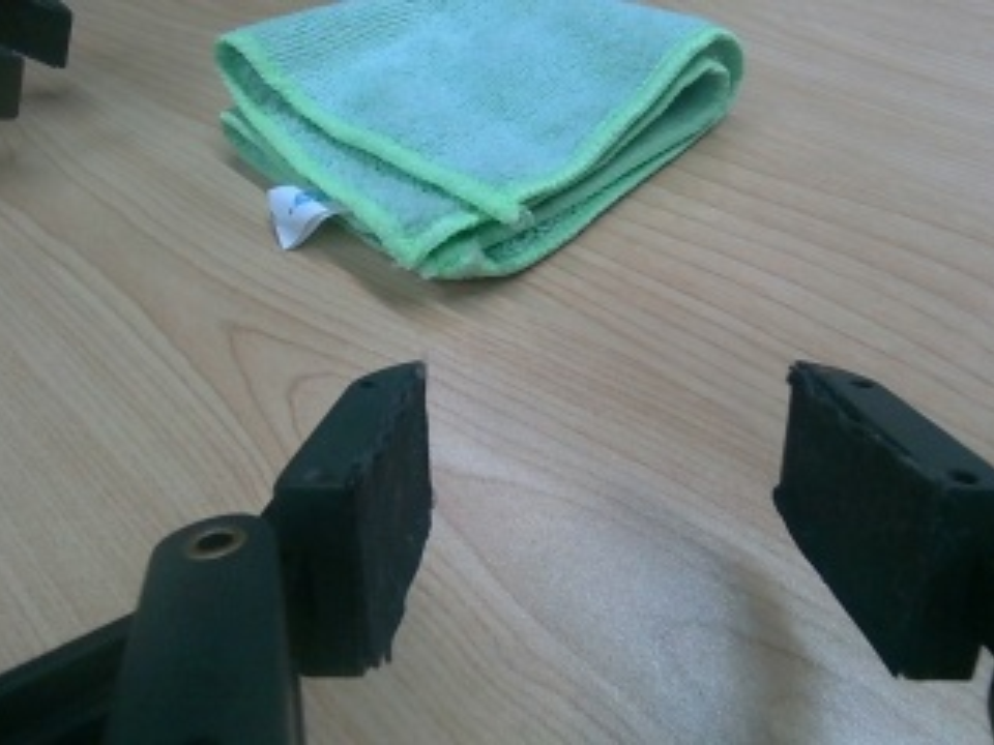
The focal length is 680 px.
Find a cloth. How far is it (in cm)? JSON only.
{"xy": [483, 107], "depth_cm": 20.2}
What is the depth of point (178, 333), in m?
0.173
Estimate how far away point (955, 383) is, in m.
0.144
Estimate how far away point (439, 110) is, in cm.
20.1
